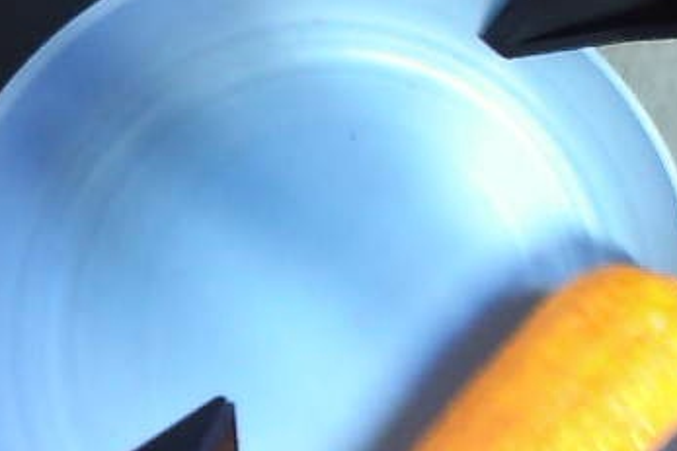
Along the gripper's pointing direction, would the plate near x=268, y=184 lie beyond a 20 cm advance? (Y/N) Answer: N.
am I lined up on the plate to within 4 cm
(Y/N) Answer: N.
